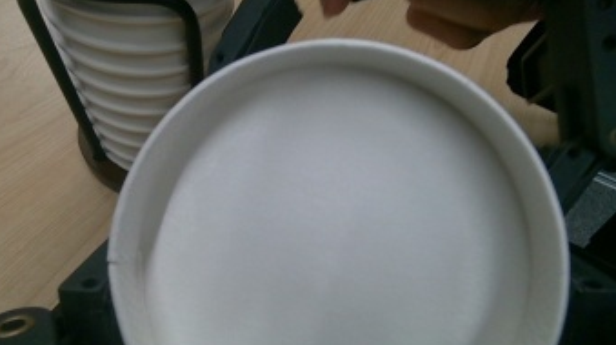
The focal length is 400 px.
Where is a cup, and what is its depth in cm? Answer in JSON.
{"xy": [344, 247], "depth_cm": 7.4}
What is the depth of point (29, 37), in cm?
30.9
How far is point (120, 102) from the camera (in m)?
0.192
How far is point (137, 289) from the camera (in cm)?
7.5
